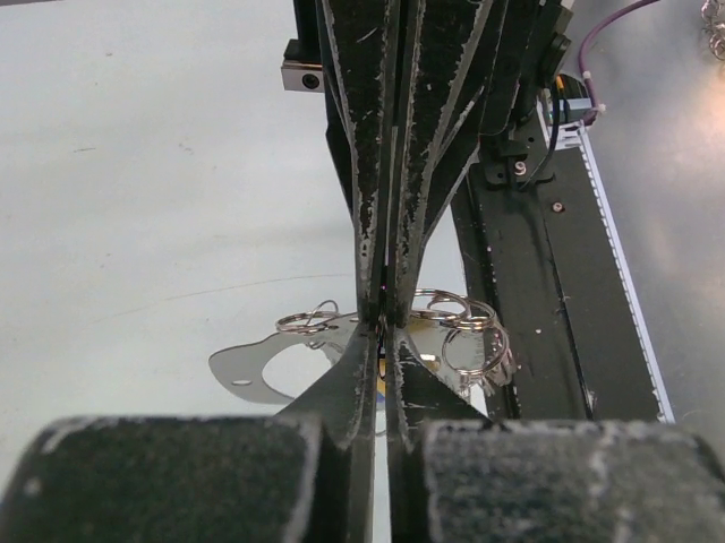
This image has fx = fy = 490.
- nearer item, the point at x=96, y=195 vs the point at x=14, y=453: point at x=14, y=453
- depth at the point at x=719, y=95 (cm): 51
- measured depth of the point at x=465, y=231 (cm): 48
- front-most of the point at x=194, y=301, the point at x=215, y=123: point at x=194, y=301
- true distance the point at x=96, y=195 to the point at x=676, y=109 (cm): 63
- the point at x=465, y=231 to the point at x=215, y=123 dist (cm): 30
